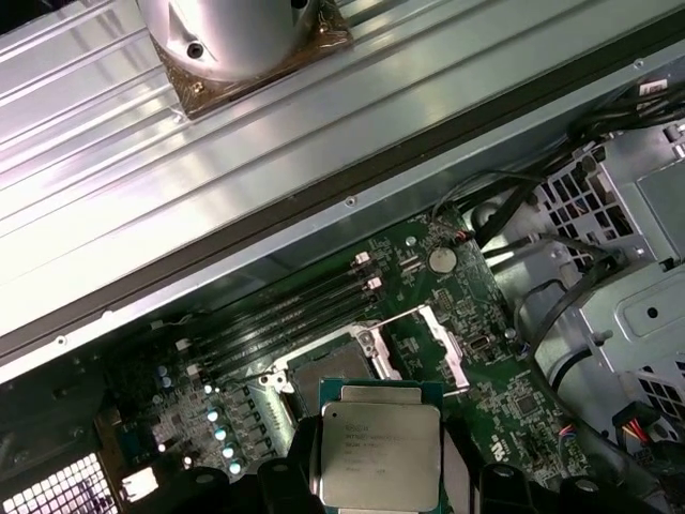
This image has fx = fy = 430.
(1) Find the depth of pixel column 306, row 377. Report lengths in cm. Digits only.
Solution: 31.8
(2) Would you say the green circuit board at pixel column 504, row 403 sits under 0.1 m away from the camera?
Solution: No
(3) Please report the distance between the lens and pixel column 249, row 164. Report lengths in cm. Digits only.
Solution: 36.3
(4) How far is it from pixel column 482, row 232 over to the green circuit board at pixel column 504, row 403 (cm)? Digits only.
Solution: 13.0
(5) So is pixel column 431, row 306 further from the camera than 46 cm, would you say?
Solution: No
